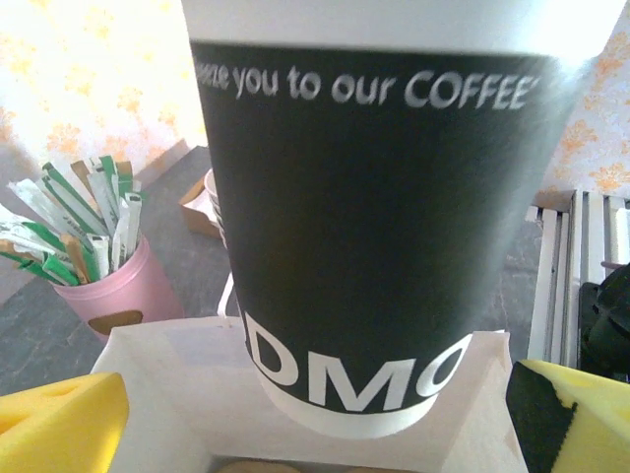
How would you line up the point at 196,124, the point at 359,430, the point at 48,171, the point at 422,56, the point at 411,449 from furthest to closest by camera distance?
the point at 196,124, the point at 48,171, the point at 411,449, the point at 359,430, the point at 422,56

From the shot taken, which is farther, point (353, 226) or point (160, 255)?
point (160, 255)

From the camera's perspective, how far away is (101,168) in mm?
426

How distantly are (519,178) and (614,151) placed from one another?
2.293 feet

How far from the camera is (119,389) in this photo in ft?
0.297

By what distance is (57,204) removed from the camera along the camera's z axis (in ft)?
1.333

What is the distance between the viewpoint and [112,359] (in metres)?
0.204

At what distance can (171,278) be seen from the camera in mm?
588

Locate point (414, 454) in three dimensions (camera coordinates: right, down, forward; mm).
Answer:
(86, 178, 315)

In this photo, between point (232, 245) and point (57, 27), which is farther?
point (57, 27)

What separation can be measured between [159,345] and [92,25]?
0.595 meters

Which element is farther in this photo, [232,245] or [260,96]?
[232,245]

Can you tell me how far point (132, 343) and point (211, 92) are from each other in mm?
187

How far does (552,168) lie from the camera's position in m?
0.656

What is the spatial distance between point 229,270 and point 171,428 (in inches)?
12.83

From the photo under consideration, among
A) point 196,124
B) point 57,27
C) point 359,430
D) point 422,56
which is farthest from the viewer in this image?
point 196,124

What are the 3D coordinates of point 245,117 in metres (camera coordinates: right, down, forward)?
(-0.010, -0.019, 0.062)

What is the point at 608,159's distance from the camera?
60.6 cm

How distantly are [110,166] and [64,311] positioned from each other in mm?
266

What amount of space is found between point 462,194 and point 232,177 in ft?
0.133

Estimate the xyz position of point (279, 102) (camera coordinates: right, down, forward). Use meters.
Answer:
(-0.005, -0.020, 0.057)

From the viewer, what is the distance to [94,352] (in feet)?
1.659

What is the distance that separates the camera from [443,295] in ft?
0.241
